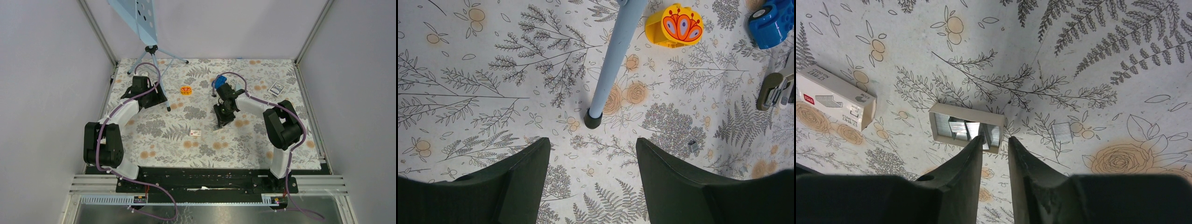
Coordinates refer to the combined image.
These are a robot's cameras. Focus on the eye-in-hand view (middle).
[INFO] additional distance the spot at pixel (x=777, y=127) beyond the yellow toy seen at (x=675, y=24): 166mm.
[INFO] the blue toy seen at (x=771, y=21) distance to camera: 287mm.
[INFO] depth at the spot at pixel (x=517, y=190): 86mm.
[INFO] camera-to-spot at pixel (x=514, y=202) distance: 83mm.
